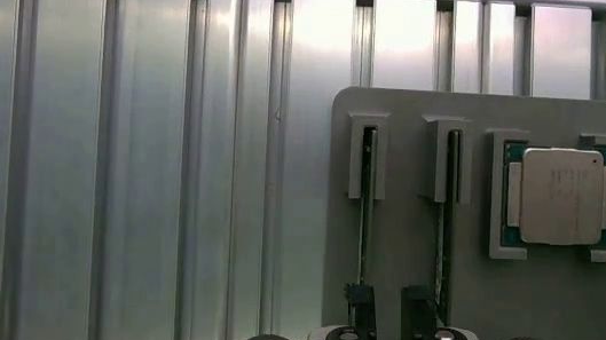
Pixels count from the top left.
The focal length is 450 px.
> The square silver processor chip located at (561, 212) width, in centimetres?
3.7 cm.
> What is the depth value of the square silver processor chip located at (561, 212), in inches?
7.9 in.
